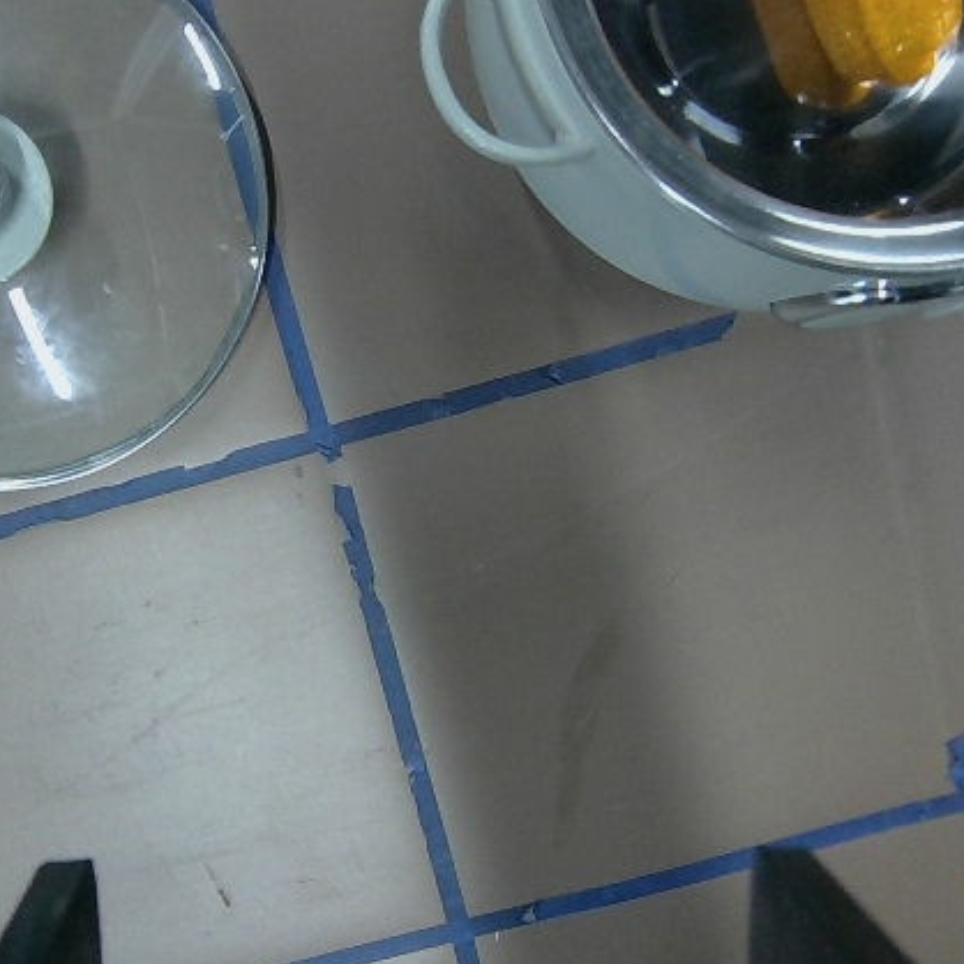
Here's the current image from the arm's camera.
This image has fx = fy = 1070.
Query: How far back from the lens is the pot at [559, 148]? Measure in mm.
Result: 336 mm
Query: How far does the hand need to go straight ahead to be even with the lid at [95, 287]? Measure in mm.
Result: 312 mm
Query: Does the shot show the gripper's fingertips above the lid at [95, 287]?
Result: no
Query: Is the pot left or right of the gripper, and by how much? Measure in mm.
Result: 59 mm to the right
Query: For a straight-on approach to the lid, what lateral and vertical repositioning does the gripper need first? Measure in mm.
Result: 115 mm to the left / 116 mm up
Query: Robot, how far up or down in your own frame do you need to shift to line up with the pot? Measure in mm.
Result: 148 mm up
